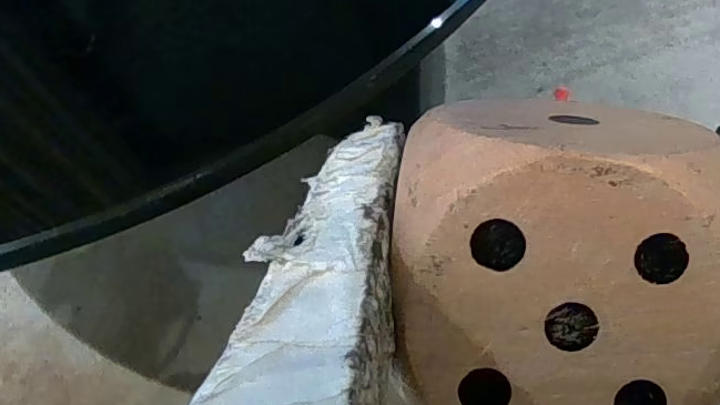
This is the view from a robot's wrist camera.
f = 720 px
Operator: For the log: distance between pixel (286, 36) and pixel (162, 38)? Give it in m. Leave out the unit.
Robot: 0.073
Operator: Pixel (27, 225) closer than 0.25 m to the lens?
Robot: No.
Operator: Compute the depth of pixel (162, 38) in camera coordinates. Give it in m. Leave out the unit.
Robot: 0.436
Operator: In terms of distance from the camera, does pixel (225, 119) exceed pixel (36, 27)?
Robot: No.
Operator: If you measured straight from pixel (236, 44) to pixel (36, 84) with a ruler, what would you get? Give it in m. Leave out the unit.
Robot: 0.112
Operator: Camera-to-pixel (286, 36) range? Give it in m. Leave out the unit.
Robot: 0.418
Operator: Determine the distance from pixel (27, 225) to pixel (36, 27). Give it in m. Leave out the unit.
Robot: 0.139
